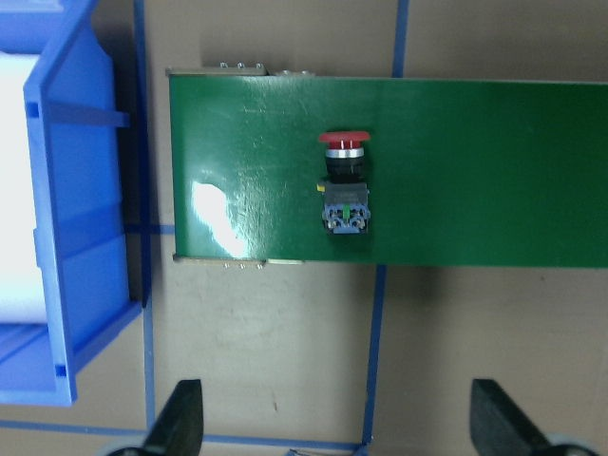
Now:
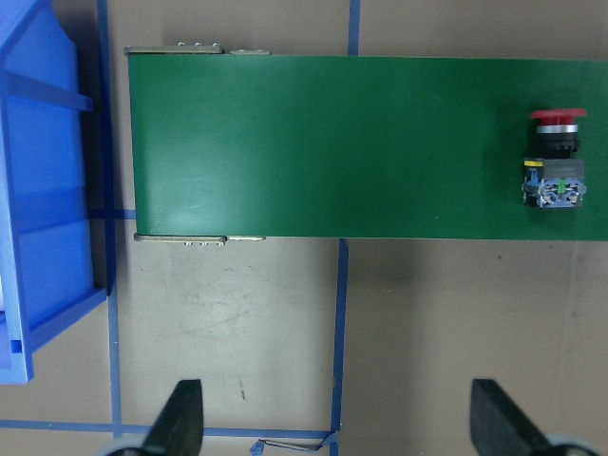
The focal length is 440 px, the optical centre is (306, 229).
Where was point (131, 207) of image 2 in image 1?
[167, 223]
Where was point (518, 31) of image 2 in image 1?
[572, 46]
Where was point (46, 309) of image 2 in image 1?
[87, 329]
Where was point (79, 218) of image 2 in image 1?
[116, 235]
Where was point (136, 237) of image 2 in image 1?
[175, 259]
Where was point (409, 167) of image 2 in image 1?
[455, 193]
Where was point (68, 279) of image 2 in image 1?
[107, 296]
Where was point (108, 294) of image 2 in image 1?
[144, 306]
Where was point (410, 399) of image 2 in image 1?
[443, 416]
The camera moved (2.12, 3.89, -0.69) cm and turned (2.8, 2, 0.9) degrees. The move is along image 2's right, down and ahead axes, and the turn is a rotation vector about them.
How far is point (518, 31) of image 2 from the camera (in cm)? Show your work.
In image 1: (572, 46)
Lens distortion: small
Without the rotation = (572, 46) rotated by (-2.8, -2, -0.9) degrees = (544, 70)
Parallax in y = 70 - 31 = 39 px
Pixels from centre = 70 - 229 = -159 px
Depth = (focal length · move down - pixels from centre · move ahead) / parallax = (440 · 3.89 - (-159) · (-0.69)) / 39 = (1711.6 - 109.71) / 39 = 1601.89 / 39 = 41.1 cm
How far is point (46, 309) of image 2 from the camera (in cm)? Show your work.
In image 1: (87, 329)
Lens distortion: small
Without the rotation = (87, 329) rotated by (-2.8, -2, -0.9) degrees = (66, 358)
Parallax in y = 358 - 309 = 49 px
Pixels from centre = 358 - 229 = 129 px
Depth = (focal length · move down - pixels from centre · move ahead) / parallax = (440 · 3.89 - 129 · (-0.69)) / 49 = (1711.6 - (-89.01)) / 49 = 1800.61 / 49 = 36.7 cm
